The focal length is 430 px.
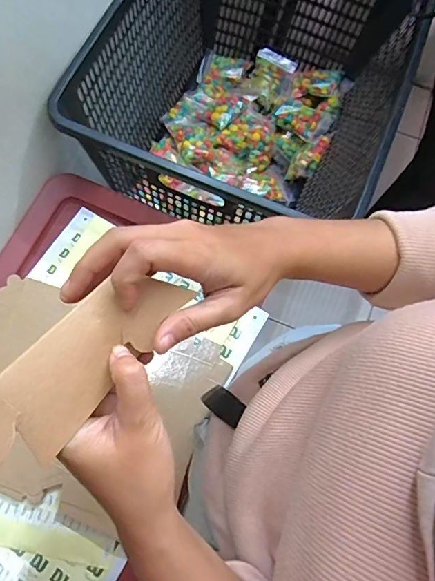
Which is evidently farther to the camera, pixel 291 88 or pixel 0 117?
pixel 291 88

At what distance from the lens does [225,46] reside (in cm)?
96.3

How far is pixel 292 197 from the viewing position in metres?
0.901

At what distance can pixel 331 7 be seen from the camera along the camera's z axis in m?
0.849

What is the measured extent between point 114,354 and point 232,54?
93.9 centimetres

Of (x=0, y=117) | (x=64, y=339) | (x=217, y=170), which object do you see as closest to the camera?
(x=64, y=339)

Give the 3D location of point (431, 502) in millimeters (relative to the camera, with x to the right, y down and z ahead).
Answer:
(83, 83, 183)

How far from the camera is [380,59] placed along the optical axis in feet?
2.658

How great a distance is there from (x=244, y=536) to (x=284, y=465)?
63mm

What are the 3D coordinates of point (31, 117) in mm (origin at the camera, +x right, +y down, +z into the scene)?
(-242, -225, 536)

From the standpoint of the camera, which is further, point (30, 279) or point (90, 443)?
point (30, 279)

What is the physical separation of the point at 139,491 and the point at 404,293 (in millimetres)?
237

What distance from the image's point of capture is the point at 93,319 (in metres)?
0.230

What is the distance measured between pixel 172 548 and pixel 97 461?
2.47 inches

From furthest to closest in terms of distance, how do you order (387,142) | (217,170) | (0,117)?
1. (217,170)
2. (387,142)
3. (0,117)

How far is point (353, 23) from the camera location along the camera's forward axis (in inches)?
33.74

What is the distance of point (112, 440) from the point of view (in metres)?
0.226

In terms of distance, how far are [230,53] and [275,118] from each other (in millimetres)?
221

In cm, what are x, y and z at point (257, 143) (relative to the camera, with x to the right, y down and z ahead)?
(7.5, -29.3, 85.8)

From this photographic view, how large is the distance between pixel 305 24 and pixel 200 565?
0.968 metres

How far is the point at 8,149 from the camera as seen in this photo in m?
0.519

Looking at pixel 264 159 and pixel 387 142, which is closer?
pixel 387 142

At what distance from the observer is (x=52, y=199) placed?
63.4 cm
